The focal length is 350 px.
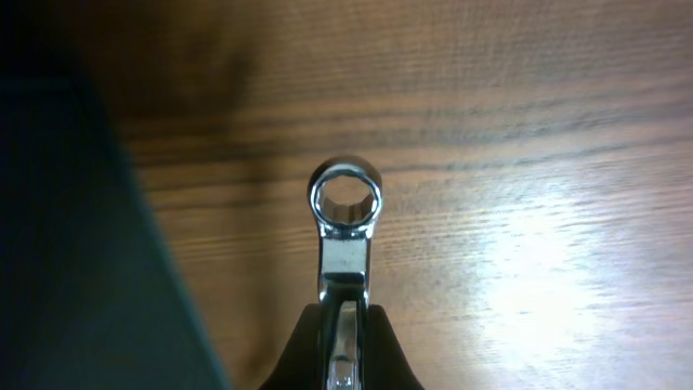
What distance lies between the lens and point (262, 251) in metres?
0.147

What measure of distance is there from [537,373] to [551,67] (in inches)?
5.67

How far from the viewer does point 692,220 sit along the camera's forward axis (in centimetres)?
13.8

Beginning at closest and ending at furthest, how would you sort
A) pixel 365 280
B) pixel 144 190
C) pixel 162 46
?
pixel 365 280 < pixel 162 46 < pixel 144 190

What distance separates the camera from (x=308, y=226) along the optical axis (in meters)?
0.142

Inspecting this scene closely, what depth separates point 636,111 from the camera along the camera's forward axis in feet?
0.401

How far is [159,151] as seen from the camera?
130mm

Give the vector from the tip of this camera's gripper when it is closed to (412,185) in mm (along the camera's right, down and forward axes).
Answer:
(26, -38, 39)

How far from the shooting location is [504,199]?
136mm

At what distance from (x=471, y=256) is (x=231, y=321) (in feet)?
0.365

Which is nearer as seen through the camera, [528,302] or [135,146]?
[135,146]

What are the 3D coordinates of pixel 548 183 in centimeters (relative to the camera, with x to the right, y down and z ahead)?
(7.8, -0.4, 13.3)

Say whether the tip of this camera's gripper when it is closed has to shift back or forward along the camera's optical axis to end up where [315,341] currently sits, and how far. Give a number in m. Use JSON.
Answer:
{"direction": "back", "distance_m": 0.024}

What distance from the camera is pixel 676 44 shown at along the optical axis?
0.114 metres

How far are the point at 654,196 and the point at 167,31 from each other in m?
0.188

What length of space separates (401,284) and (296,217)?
54mm

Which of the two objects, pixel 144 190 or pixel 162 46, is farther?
pixel 144 190

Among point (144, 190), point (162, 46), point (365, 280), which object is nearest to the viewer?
point (365, 280)

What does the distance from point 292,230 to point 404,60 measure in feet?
0.251

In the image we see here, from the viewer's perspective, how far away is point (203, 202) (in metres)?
0.138

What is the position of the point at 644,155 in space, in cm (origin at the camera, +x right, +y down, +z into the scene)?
(11.1, -1.4, 12.8)

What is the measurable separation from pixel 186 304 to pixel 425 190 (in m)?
0.115

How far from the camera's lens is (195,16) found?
11.3 cm

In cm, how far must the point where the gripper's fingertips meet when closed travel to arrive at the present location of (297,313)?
7.0

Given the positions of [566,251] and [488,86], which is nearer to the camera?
[488,86]

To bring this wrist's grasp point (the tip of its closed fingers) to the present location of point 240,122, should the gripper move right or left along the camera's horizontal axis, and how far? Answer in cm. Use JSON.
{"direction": "left", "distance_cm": 3.7}

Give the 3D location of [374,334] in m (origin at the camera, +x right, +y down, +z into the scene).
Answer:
(0.006, 0.030, 0.074)
